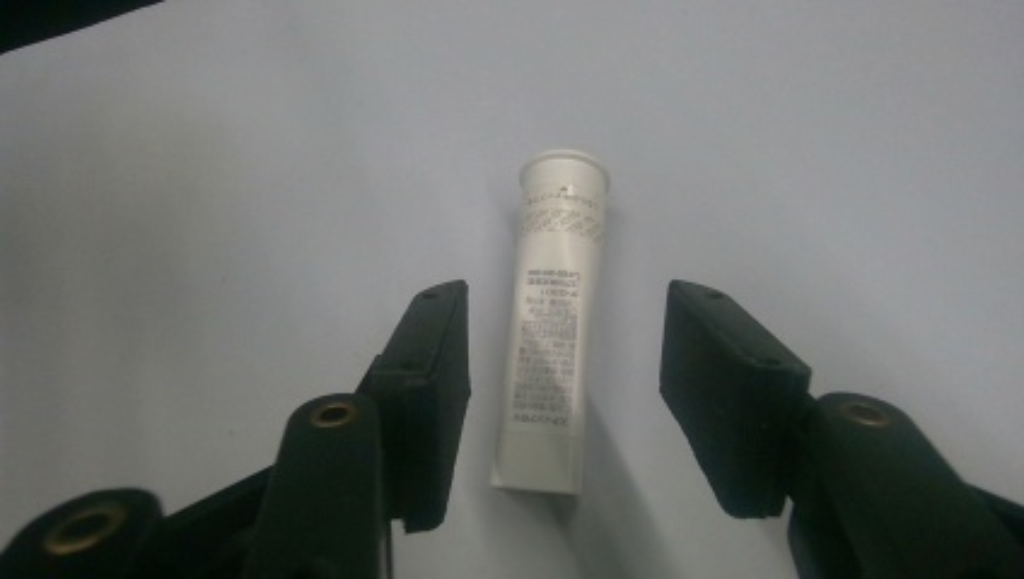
To pick up the small white tube, how wide is it across?
1.8 cm
